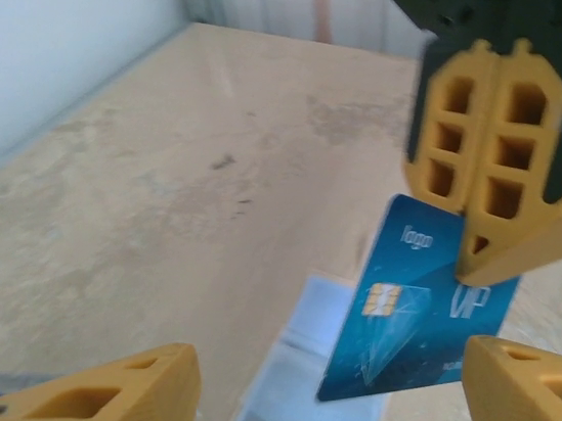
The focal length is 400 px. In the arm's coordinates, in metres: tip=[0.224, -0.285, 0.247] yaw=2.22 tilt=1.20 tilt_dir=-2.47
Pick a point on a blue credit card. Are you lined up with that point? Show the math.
Blue credit card: at (413, 317)
Going straight down, the gripper lands at: (327, 356)
Gap right in the picture ≈ 0.022 m
Gap up in the picture ≈ 0.013 m
Picture right, in the arm's axes = (cos(yaw), sin(yaw)) = (cos(2.22), sin(2.22)) = (-0.605, 0.797)
Picture up, in the arm's axes = (-sin(yaw), cos(yaw)) = (-0.797, -0.605)
Move = gap right × picture right + gap up × picture up = 0.022 × (-0.605, 0.797) + 0.013 × (-0.797, -0.605) = (-0.024, 0.010) m
Goal = tip + move = (0.224, -0.285) + (-0.024, 0.010) = (0.200, -0.275) m
Length of the move = √((-0.024)² + 0.010²) = 0.026 m
Lined up (within 0.02 m)? 0.026 ≥ 0.02, so no
